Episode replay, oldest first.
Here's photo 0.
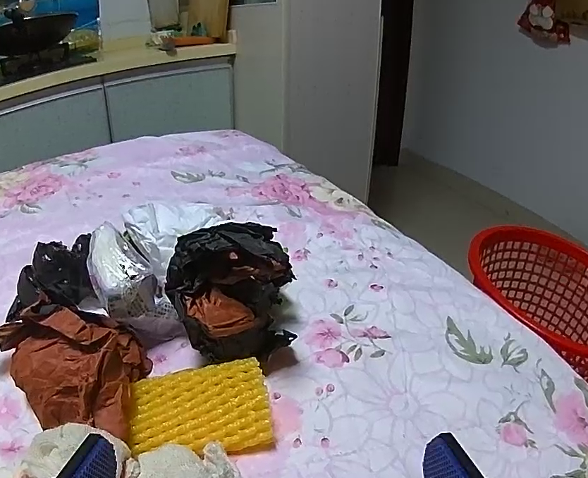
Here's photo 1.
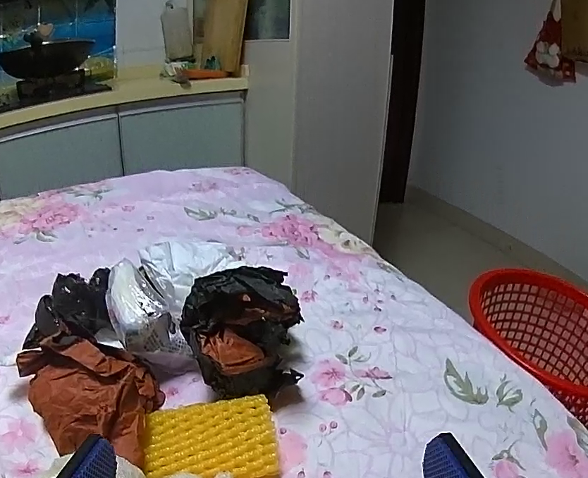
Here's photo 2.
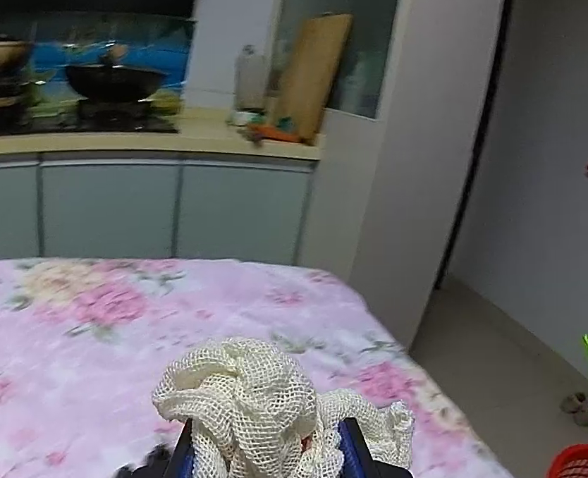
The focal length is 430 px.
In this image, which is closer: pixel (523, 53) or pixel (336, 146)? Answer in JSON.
{"value": "pixel (336, 146)"}
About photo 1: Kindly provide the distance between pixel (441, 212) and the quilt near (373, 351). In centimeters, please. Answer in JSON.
{"value_cm": 237.5}
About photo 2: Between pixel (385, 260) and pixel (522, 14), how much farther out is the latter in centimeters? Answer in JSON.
{"value_cm": 85.6}
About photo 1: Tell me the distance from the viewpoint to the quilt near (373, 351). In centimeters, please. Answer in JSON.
{"value_cm": 28.7}
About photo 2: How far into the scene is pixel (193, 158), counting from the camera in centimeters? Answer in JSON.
{"value_cm": 110.6}
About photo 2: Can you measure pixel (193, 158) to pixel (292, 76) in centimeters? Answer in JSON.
{"value_cm": 46.6}
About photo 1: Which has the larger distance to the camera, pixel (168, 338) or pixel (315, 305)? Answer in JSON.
{"value": "pixel (315, 305)"}
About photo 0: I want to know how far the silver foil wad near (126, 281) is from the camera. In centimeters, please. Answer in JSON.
{"value_cm": 22.0}
